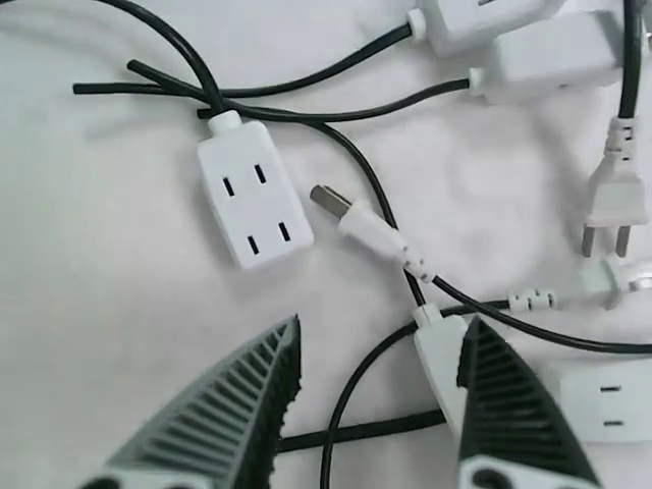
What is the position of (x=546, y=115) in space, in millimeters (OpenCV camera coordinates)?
(83, -44, 167)

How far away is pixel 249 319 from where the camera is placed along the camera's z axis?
0.549 feet

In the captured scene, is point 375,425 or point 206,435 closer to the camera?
point 206,435

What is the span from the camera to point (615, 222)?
15.9 cm

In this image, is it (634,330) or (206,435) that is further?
(634,330)

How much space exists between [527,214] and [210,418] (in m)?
0.13

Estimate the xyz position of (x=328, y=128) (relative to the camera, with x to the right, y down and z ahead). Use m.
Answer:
(0.005, -0.040, 0.169)

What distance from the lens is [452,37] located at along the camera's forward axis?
15.5 centimetres

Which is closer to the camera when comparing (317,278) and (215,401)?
(215,401)

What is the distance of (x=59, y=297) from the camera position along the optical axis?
167 mm

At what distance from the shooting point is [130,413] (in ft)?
0.55

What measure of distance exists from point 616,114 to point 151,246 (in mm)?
175

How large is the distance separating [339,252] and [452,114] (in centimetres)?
6.4

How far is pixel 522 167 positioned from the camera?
6.63 inches

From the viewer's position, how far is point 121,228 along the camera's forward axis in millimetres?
167

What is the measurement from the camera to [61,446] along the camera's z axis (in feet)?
0.56

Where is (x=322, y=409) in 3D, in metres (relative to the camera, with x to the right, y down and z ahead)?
(0.003, 0.063, 0.171)

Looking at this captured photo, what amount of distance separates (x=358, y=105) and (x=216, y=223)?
0.07 metres

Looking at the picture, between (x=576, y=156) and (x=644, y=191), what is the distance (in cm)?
2.5

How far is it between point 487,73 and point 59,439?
0.20 meters

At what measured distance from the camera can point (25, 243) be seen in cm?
16.8
